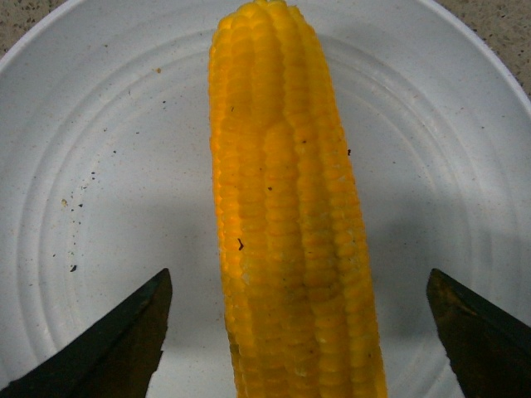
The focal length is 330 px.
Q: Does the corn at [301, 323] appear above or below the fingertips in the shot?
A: below
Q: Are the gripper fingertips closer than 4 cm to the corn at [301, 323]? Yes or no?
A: yes
